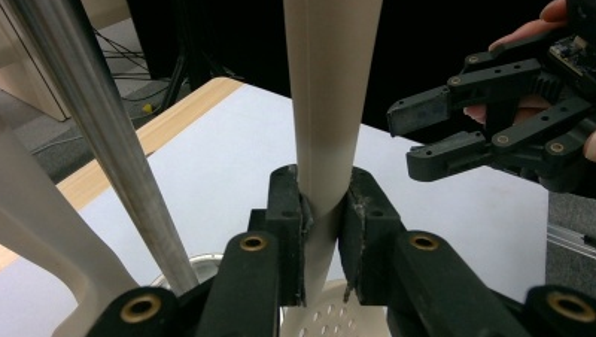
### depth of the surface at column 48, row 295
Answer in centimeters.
around 31.6 cm

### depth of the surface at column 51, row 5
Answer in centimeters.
around 8.9 cm

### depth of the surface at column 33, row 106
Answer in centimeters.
around 161.1 cm

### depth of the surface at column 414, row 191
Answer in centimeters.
around 43.1 cm

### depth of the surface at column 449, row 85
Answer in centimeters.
around 20.9 cm

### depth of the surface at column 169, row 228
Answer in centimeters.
around 17.9 cm

